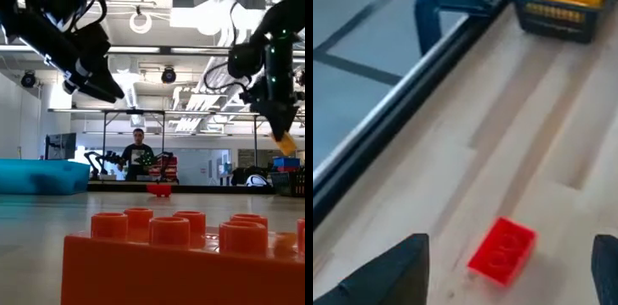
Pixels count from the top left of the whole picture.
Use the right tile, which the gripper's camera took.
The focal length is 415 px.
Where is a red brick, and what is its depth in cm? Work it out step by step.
Pixel: (503, 253)
Endpoints: (488, 278), (519, 224)
Apparent size = sqrt((519 - 488)^2 + (278 - 224)^2) = 62 px
Physical size ≈ 4.7 cm
Depth = focal length * physical size / apparent size = 415 * 4.7 / 62 = 31.5 cm
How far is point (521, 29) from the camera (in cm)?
50.5
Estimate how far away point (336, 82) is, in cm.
192.1
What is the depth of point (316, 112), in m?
1.79
